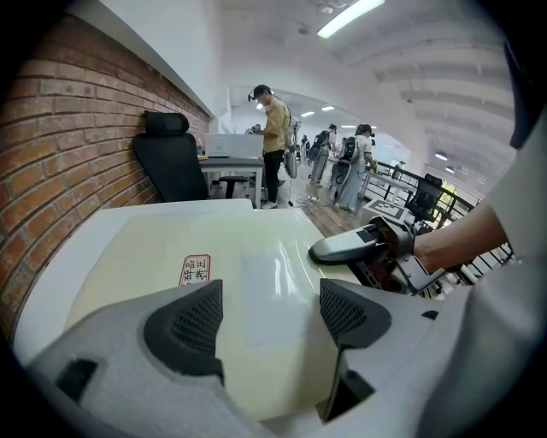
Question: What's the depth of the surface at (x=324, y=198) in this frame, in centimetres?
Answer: 255 centimetres

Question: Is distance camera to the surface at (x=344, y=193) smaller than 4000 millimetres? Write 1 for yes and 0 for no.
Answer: 1

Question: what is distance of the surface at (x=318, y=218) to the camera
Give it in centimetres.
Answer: 183 centimetres

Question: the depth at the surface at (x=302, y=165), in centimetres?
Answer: 400 centimetres

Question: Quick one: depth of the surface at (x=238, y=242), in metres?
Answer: 0.23 metres

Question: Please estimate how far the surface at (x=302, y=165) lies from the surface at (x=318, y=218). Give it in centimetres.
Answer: 280 centimetres

